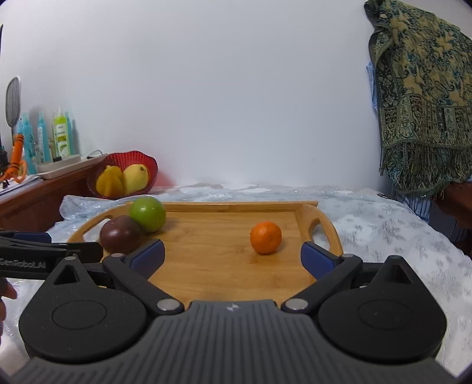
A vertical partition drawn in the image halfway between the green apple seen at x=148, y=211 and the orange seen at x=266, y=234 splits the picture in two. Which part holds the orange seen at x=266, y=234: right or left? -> right
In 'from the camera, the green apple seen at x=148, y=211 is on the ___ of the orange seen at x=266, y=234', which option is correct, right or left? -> left
